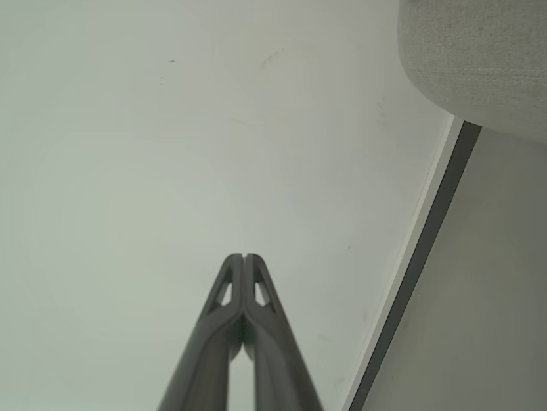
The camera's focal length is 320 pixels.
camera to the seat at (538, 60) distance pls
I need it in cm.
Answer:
20.4 centimetres
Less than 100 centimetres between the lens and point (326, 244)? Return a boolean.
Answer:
true
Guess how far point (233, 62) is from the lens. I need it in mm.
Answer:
566 millimetres
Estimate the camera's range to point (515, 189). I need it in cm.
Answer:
58.6 centimetres
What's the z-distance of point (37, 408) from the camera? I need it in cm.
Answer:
81.5 centimetres
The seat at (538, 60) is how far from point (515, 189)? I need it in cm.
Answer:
46.8 centimetres
